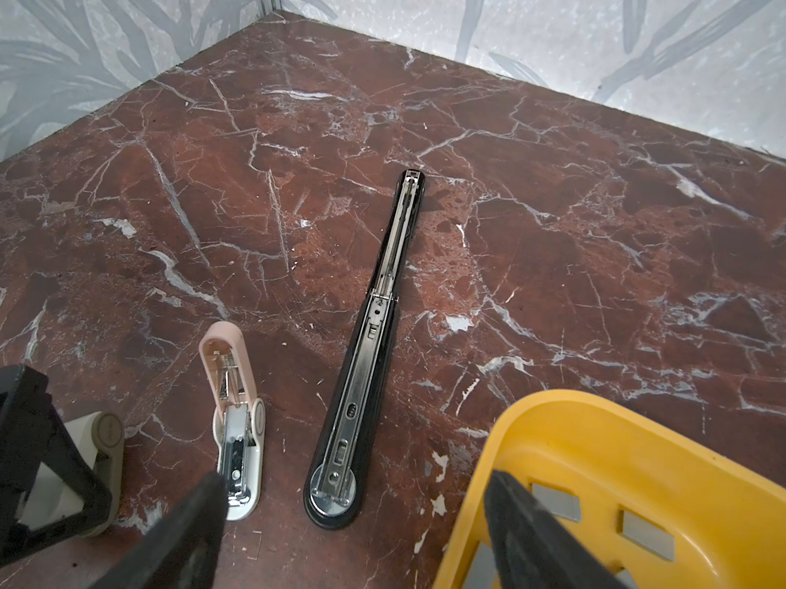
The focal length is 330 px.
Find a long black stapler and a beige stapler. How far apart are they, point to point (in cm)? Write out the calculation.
Long black stapler: at (368, 351), depth ≈ 23.1 cm
Beige stapler: at (102, 438), depth ≈ 20.7 cm
Difference across the image ≈ 17.3 cm
Depth difference = 23.1 − 20.7 = 2.4 cm
Straight-line distance = √(difference across the image² + depth difference²) = √(17.3² + 2.4²) = 17.5 cm
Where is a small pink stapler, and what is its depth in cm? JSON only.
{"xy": [234, 413], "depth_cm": 21.9}
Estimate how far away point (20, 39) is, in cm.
41.6
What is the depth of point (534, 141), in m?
0.387
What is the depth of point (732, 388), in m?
0.238
